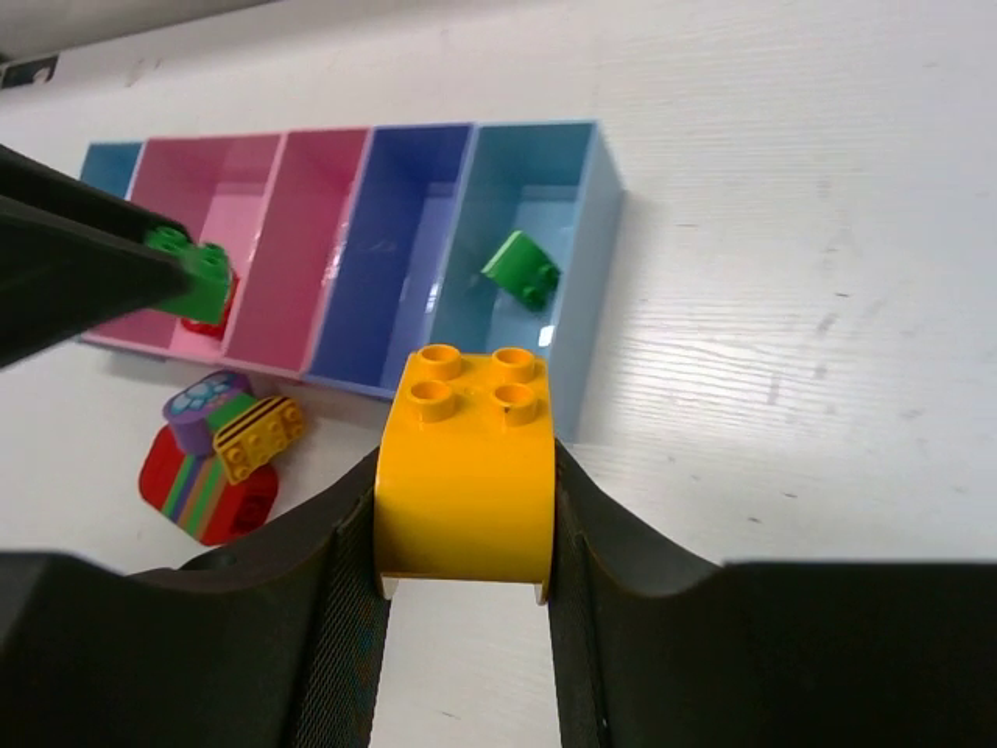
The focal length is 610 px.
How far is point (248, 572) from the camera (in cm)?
7.0
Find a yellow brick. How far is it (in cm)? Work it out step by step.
Location: (465, 463)
Edge pixels: (378, 460), (553, 470)
Apparent size = sqrt((553 - 378)^2 + (470 - 460)^2) = 175 px
Physical size ≈ 3.1 cm
Depth = focal length * physical size / apparent size = 610 * 3.1 / 175 = 10.8 cm
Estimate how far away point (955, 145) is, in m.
0.317
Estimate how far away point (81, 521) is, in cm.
52.4
